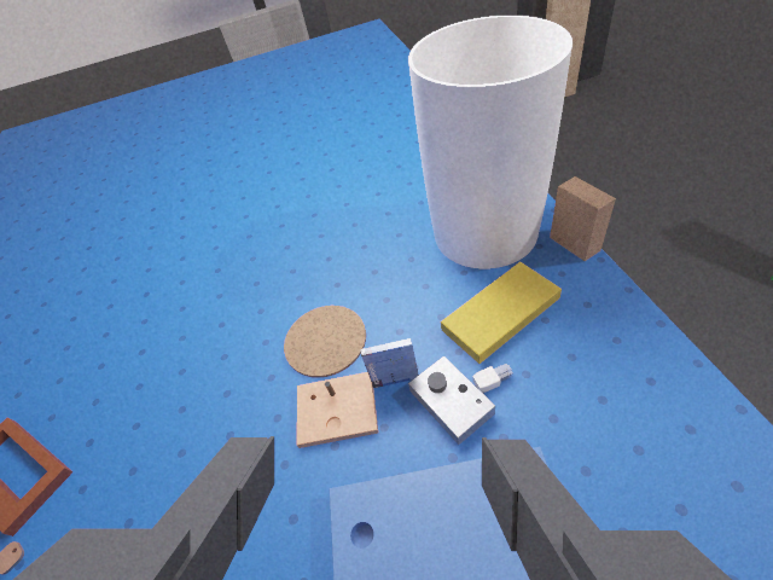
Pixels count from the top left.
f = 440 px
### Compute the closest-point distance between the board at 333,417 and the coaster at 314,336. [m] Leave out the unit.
0.008

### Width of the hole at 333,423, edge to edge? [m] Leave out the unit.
0.014

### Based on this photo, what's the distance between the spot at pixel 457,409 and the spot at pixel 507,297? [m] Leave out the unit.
0.136

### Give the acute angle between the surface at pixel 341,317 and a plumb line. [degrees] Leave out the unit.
90

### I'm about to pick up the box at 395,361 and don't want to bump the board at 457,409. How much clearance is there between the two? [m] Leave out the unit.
0.005

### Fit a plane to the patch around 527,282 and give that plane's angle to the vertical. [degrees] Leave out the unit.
90

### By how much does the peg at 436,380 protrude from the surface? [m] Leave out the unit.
0.009

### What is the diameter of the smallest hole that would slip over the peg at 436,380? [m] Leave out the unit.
0.018

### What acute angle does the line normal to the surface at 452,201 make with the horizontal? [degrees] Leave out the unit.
2

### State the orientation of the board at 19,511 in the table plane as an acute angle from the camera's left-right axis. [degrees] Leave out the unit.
31

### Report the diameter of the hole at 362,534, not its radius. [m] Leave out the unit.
0.018

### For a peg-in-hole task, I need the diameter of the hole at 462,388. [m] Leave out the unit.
0.009

